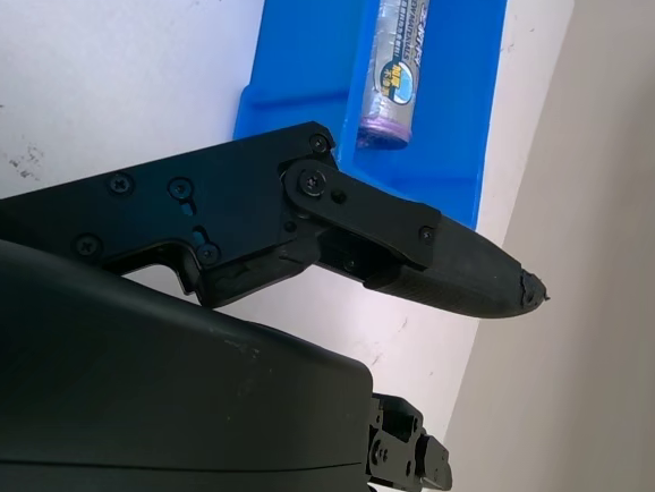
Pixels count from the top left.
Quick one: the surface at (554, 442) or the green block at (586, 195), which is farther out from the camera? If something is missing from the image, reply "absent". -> absent
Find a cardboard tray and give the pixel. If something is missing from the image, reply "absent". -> absent
